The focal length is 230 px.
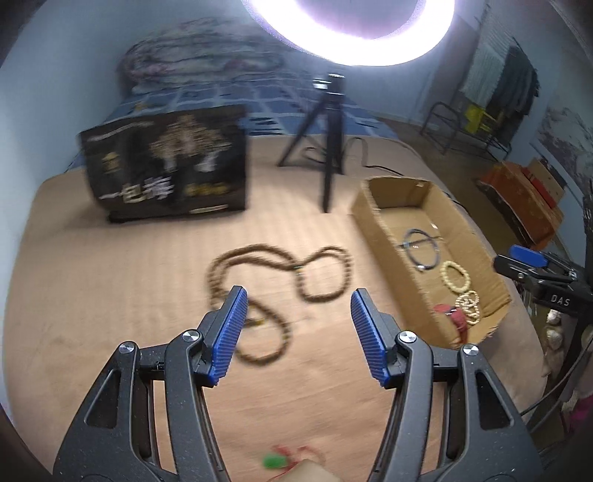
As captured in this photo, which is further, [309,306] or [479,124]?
[479,124]

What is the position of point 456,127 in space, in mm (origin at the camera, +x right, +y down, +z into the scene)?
(1225, -823, 1308)

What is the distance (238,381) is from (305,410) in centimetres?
7.0

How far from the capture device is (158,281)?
0.748 ft

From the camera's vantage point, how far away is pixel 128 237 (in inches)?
9.96

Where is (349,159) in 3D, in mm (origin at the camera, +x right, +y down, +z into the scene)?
(112, -161, 465)

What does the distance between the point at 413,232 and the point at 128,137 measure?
1.408 feet

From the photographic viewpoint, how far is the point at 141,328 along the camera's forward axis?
188mm

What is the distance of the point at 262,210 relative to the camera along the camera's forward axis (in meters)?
0.327

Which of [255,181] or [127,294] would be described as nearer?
[127,294]

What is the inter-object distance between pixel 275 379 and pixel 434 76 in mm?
2377

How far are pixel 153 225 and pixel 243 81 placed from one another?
0.853 meters

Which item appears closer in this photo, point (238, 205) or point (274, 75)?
point (238, 205)

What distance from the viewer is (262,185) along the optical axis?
36.3 centimetres

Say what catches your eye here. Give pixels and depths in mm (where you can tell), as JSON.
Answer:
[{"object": "long brown bead necklace", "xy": [300, 279]}, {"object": "cardboard box", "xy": [374, 219], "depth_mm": 271}, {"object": "black snack bag", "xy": [166, 167], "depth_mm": 242}, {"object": "tripod", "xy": [330, 155], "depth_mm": 314}]

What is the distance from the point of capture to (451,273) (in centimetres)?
29.9

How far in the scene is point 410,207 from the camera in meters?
0.381

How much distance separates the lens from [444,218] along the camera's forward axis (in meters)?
0.337
